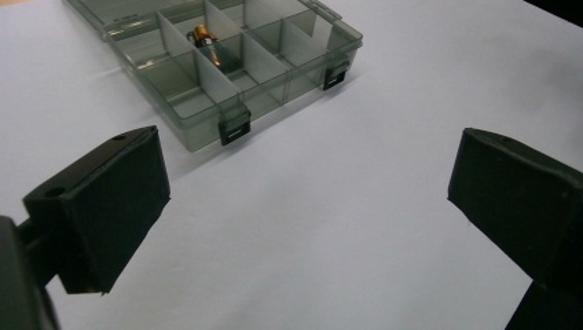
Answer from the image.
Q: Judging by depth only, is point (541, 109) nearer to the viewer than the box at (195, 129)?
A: No.
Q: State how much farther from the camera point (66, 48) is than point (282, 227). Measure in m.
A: 0.073 m.
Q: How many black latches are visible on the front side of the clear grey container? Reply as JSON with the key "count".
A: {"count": 2}
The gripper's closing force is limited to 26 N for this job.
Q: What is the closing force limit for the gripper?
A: 26 N
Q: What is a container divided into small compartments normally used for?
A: It is normally used for storing and sorting small items.
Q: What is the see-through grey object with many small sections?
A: It is a plastic compartment organizer box.
